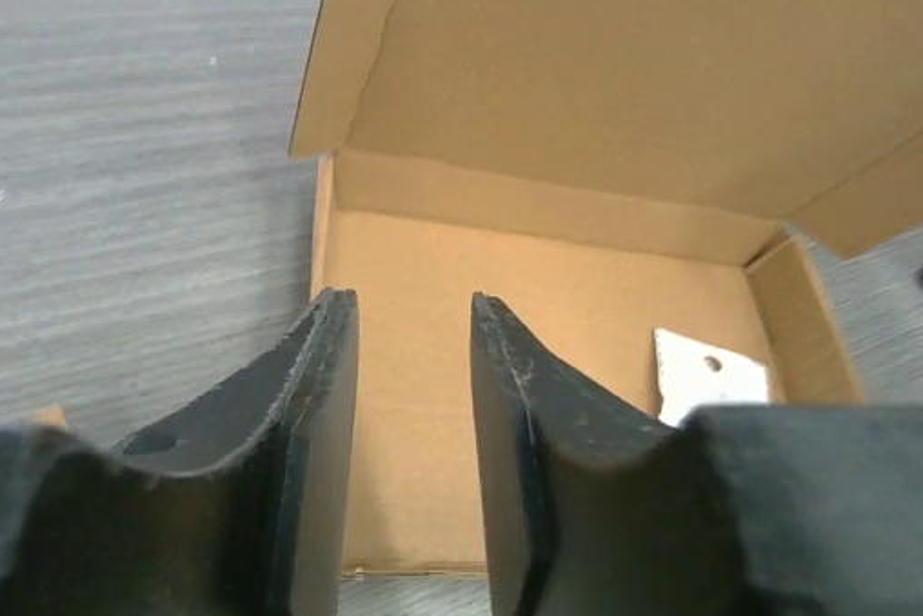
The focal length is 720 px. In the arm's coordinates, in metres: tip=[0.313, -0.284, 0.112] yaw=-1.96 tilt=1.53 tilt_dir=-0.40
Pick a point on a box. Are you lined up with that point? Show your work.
Box: at (636, 26)
Spot straight below the gripper: (335, 467)
Error right in the image ≈ 0.061 m
Error up in the image ≈ 0.095 m
Image right, in the arm's axes = (cos(yaw), sin(yaw)) = (cos(-1.96), sin(-1.96)) = (-0.379, -0.925)
Image up, in the arm's axes = (-sin(yaw), cos(yaw)) = (0.925, -0.379)
Move = error right * image right + error up * image up = 0.061 * (-0.379, -0.925) + 0.095 * (0.925, -0.379) = (0.065, -0.092) m
Goal = tip + move = (0.313, -0.284) + (0.065, -0.092) = (0.378, -0.376) m
Length of the move = sqrt(0.065^2 + (-0.092)^2) = 0.113 m
Lined up (within 0.02 m)? 0.113 >= 0.02, so no
